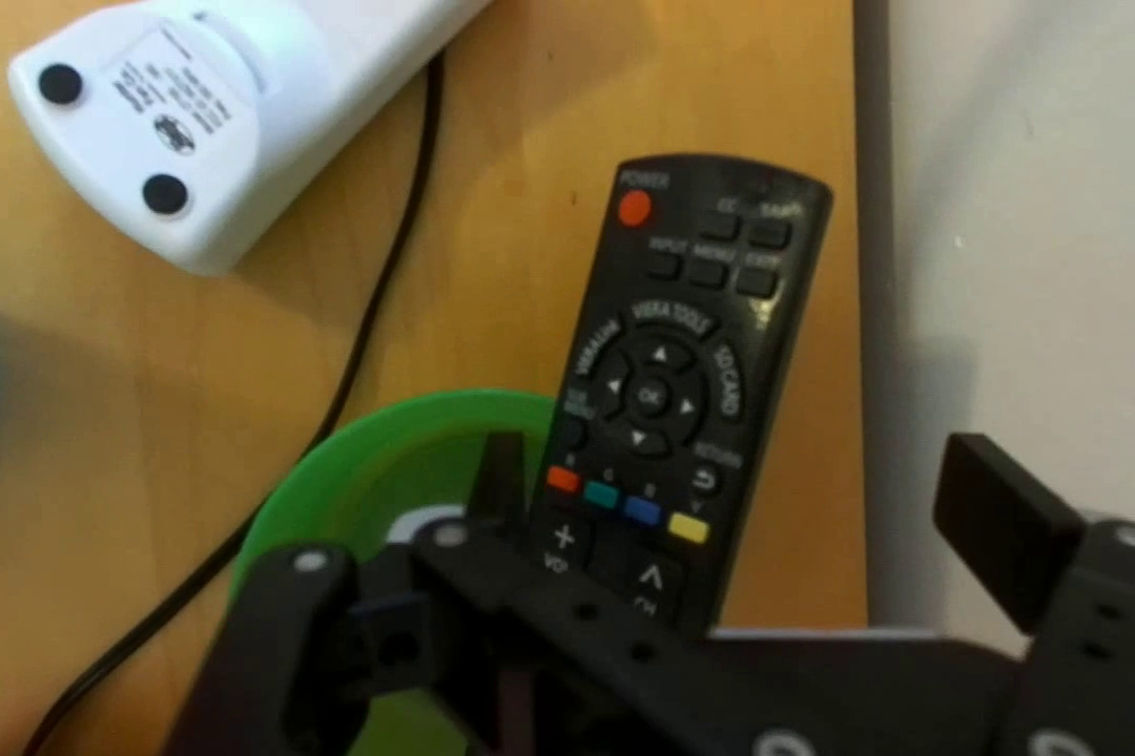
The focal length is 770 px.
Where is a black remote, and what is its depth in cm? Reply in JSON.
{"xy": [718, 218], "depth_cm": 16.7}
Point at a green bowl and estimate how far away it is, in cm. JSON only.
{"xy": [391, 468], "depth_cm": 22.5}
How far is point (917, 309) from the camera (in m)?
0.249
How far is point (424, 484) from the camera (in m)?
0.229
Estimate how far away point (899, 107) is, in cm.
24.9
